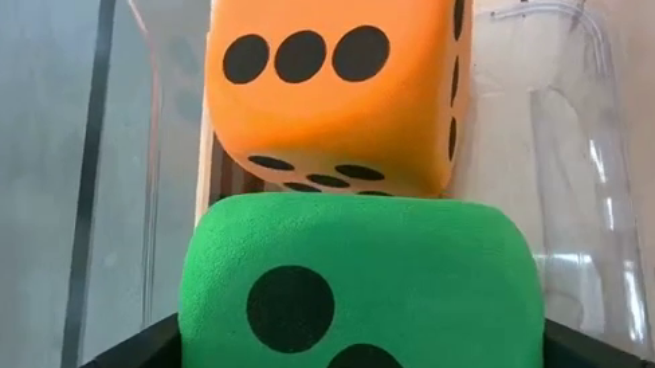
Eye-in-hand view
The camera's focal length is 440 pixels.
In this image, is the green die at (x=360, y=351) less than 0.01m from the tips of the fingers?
No

